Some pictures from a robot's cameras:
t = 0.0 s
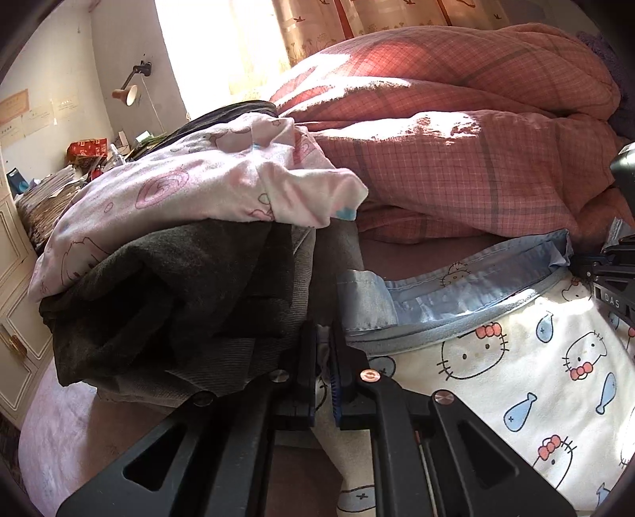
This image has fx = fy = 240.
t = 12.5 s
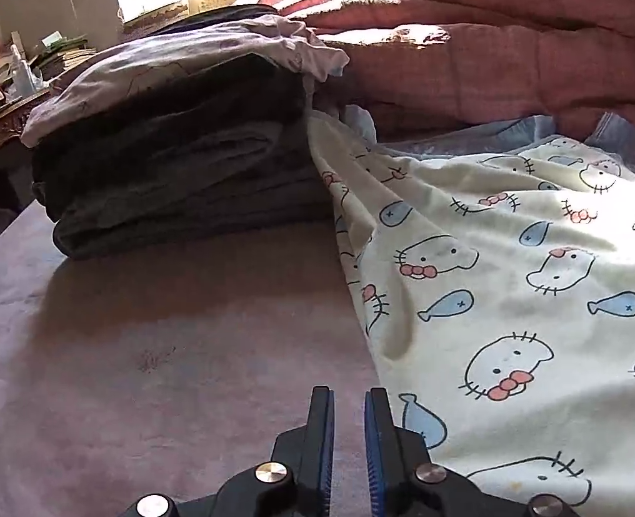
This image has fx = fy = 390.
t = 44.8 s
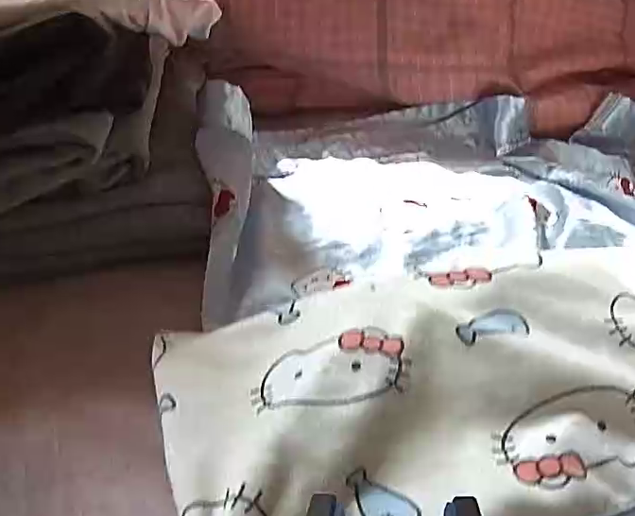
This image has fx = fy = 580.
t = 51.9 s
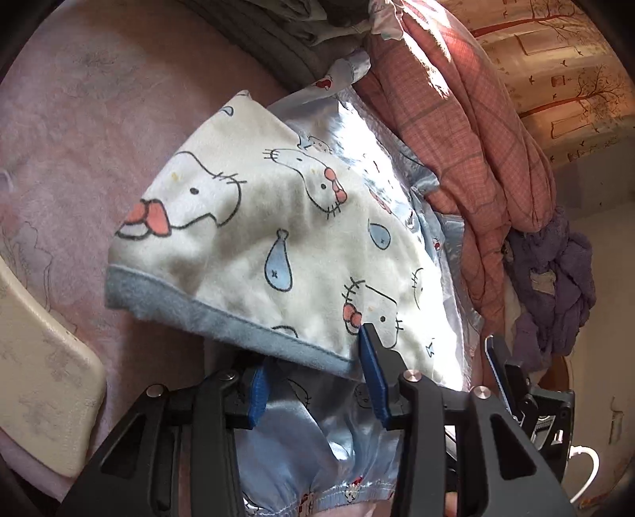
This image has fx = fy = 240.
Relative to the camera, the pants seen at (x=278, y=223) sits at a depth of 4.0 inches.
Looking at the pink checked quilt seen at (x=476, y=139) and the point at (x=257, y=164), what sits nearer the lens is the point at (x=257, y=164).
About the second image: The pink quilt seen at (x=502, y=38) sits 14.0 inches from the camera.
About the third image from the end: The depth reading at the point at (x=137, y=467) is 5.8 inches.
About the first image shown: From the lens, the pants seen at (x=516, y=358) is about 4.2 inches away.
